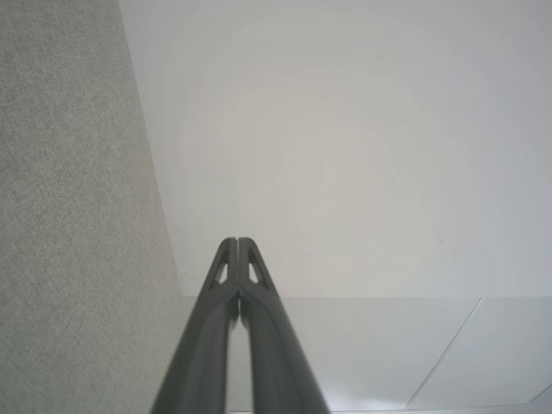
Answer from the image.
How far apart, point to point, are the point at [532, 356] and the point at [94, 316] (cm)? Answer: 132.9 cm.
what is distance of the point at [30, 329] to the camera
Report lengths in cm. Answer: 14.8 cm.
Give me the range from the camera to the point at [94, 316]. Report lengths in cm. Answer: 20.9 cm.
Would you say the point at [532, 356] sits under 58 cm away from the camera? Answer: Nope.
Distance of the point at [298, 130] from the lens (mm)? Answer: 542 mm.
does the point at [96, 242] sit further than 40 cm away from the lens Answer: Nope.
